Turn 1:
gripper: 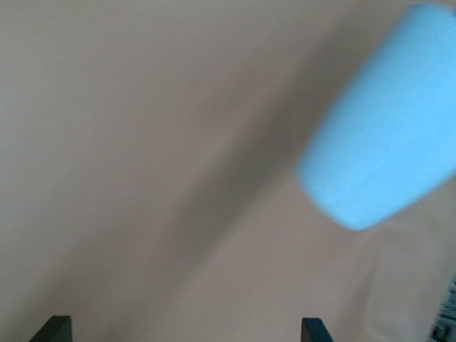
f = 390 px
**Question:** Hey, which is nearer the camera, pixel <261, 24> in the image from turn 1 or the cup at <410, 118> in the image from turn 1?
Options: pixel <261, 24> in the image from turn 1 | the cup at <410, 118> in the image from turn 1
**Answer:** the cup at <410, 118> in the image from turn 1

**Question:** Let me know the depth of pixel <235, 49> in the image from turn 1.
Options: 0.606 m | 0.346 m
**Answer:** 0.606 m

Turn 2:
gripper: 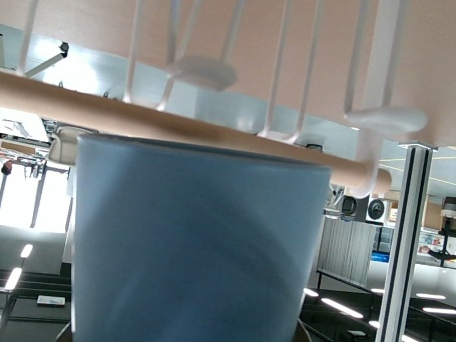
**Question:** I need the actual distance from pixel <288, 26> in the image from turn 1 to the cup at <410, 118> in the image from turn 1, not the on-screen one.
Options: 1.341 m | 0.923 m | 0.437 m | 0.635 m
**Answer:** 0.437 m

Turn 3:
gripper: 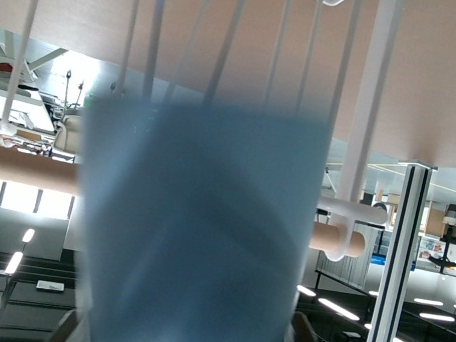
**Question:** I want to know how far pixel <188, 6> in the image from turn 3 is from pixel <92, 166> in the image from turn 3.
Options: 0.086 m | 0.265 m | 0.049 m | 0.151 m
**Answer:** 0.265 m

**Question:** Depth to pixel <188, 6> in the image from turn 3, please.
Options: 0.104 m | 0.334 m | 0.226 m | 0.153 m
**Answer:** 0.334 m

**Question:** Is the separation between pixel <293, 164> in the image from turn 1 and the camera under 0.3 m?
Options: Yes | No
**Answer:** No

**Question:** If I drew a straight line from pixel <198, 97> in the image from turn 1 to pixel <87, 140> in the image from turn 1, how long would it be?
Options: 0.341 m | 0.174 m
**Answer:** 0.174 m

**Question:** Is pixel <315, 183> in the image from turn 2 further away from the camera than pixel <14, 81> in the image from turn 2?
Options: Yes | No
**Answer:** No

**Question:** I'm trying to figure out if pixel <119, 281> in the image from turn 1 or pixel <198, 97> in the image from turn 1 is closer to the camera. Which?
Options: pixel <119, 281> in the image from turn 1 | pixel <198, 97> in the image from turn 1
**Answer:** pixel <119, 281> in the image from turn 1

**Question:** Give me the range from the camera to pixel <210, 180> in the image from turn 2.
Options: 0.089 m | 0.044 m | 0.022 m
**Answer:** 0.089 m

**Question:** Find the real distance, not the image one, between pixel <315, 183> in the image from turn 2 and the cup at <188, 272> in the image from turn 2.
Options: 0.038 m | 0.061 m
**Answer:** 0.038 m

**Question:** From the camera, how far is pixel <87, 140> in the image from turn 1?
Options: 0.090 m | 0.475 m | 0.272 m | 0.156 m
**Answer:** 0.475 m

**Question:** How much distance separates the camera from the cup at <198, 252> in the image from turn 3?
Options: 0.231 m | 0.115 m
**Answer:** 0.115 m

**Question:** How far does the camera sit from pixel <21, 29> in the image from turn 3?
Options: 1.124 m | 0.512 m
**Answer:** 0.512 m

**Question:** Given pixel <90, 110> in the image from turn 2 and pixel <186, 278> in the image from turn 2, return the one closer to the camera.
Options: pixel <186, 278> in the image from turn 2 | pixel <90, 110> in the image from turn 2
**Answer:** pixel <186, 278> in the image from turn 2

